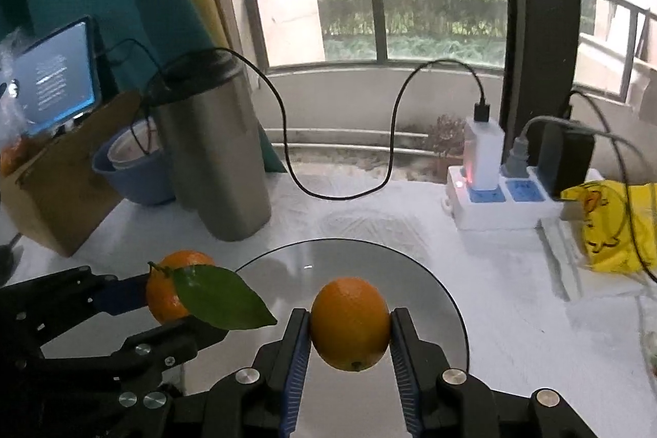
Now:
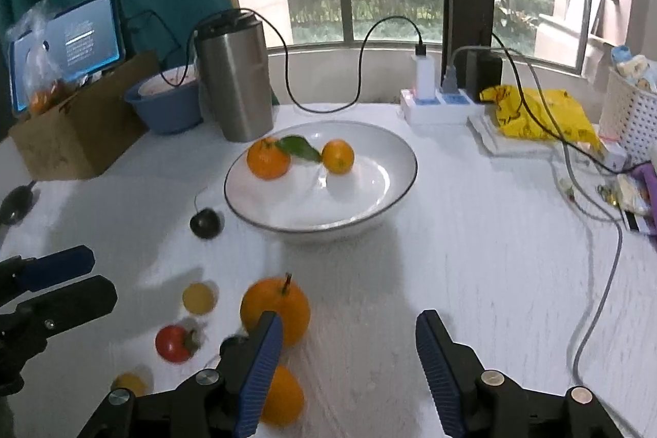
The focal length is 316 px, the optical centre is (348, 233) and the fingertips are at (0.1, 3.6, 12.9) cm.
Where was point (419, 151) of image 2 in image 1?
[470, 293]
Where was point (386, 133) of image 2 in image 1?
[422, 271]
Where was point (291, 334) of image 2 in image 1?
out of view
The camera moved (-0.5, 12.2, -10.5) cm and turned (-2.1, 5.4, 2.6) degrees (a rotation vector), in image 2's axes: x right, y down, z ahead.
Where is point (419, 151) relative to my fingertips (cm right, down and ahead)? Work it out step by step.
Match in image 1: (470, 293)
Lens distortion: small
Without the rotation = (470, 293) rotated by (2.1, -5.4, -2.6) degrees = (439, 275)
Disparity in y = 275 - 151 = 124 px
Pixels from centre = 275 - 233 = 42 px
Depth = (focal length * move down - pixels from centre * move ahead) / disparity = (316 * 12.2 - 42 * (-10.5)) / 124 = (3855.2 - (-441)) / 124 = 4296.2 / 124 = 34.6 cm
Right of the camera: about 8.1 cm
Down from the camera: about -9.4 cm
Offset = (right, down, depth) - fingertips = (8.1, -9.4, 34.6) - (0.1, 3.6, 12.9) = (8.0, -13.0, 21.7) cm
Is that point where the fingertips would close? no
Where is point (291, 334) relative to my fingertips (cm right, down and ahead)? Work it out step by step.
Match in image 1: out of view, so can't triangulate
Depth by eye: about 17.4 cm
Right of the camera: about -3.3 cm
Down from the camera: about 5.8 cm
Offset = (right, down, depth) - fingertips = (-3.3, 5.8, 17.4) - (0.1, 3.6, 12.9) = (-3.4, 2.2, 4.5) cm
Is that point where the fingertips would close? no
